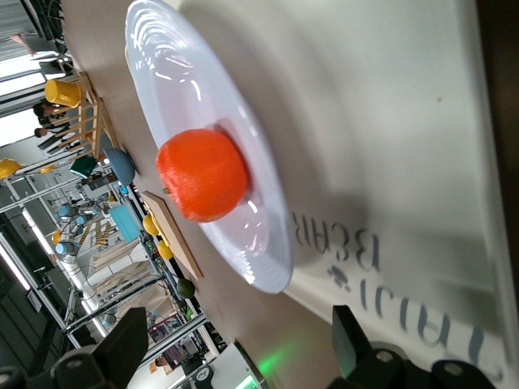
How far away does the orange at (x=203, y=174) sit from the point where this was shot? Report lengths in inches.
8.6 in
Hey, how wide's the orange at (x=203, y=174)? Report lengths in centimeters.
6.1 cm
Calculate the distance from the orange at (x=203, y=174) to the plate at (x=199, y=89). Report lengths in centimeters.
7.6 cm
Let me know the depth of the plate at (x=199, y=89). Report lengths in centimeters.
24.8 cm
